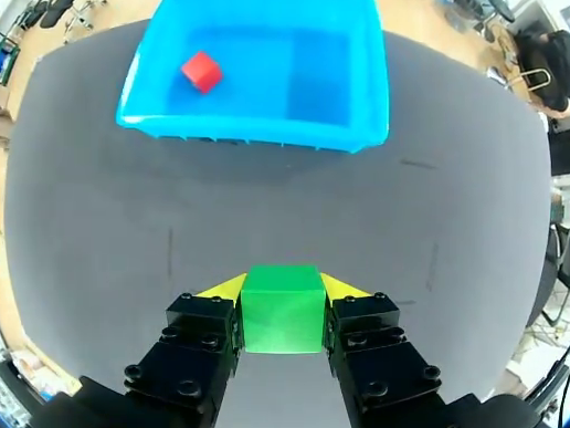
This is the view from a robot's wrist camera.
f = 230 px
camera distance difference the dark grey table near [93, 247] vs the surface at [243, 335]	13.3 cm
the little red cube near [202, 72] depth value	18.7 cm
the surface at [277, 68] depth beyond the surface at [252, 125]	6.1 cm
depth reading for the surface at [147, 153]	22.3 cm
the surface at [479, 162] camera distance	23.2 cm
